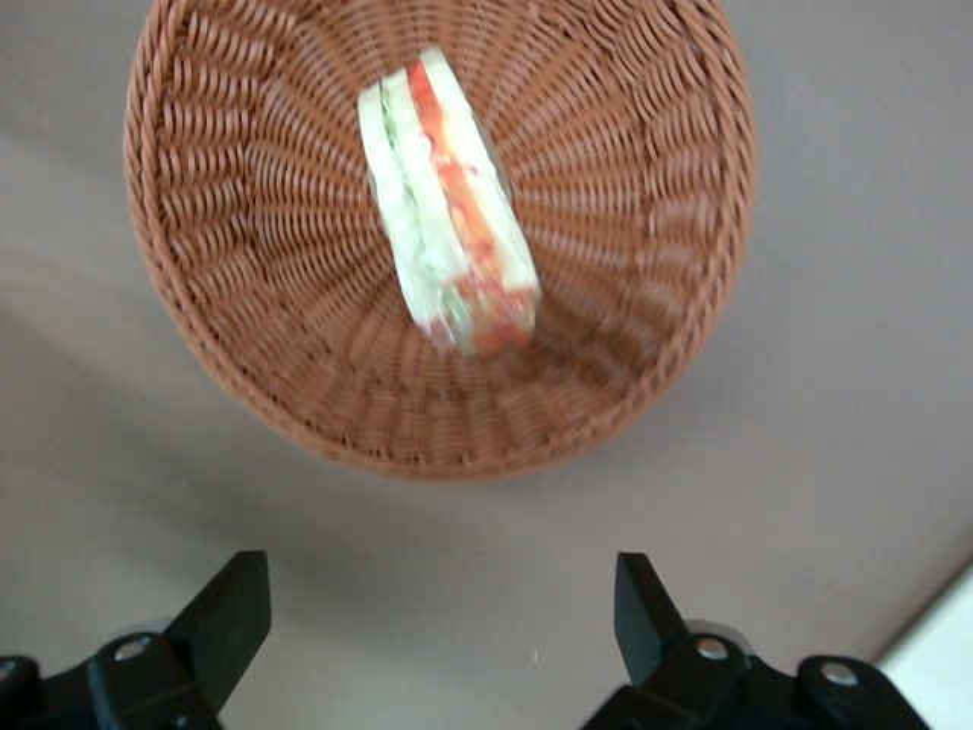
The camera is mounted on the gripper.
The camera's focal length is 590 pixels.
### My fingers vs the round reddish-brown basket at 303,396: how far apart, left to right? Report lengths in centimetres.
Looks like 9.0 cm left.

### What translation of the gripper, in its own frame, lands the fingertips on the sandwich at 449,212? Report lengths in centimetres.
Shift 0.3 cm left, 10.2 cm up and 7.6 cm forward.

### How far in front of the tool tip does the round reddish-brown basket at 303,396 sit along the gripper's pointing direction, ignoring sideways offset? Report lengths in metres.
Something like 0.165 m.

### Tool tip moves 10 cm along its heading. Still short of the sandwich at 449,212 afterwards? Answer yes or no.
no

